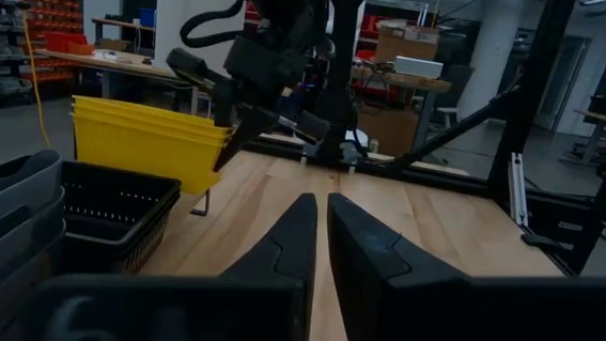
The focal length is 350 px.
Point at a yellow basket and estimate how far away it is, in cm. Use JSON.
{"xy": [117, 144], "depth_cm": 35.1}
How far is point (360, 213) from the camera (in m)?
0.09
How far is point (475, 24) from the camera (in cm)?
449.4
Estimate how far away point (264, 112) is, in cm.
35.0
